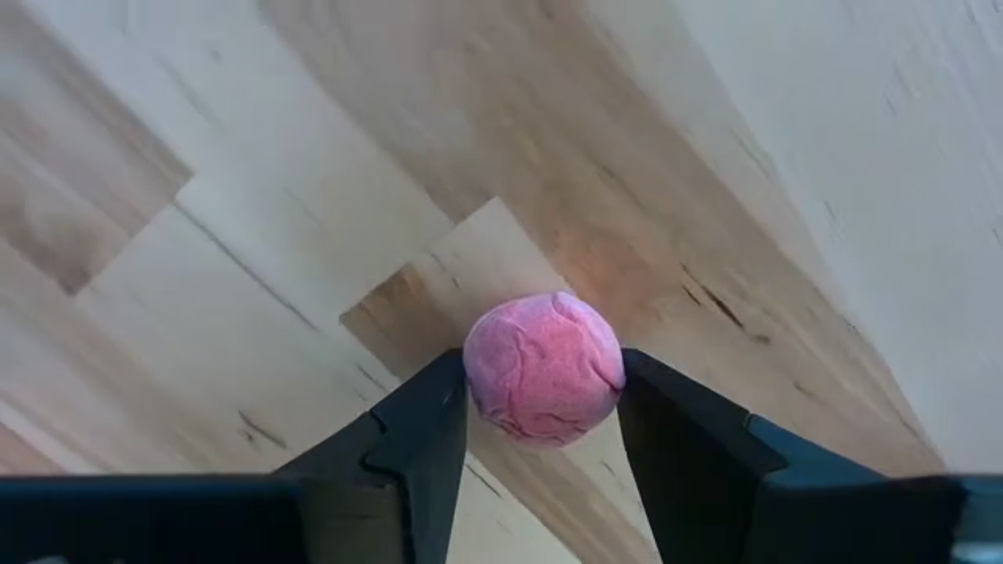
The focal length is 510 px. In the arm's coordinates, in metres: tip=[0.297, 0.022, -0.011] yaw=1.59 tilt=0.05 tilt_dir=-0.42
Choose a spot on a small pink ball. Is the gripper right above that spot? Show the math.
Small pink ball: pixel (544, 364)
Where the gripper would land: (552, 375)
Gap right in the image ~ -0.003 m
Gap up in the image ~ 0.010 m
Image right, in the arm's axes = (cos(yaw), sin(yaw)) = (cos(1.59), sin(1.59)) = (-0.019, 1.000)
Image up, in the arm's axes = (-sin(yaw), cos(yaw)) = (-1.000, -0.019)
Move = gap right * image right + gap up * image up = -0.003 * (-0.019, 1.000) + 0.010 * (-1.000, -0.019) = (-0.010, -0.003) m
Goal = tip + move = (0.297, 0.022) + (-0.010, -0.003) = (0.287, 0.019) m
Length of the move = sqrt((-0.010)**2 + (-0.003)**2) = 0.010 m
Lined up (within 0.02 m)? 0.010 < 0.02, so yes
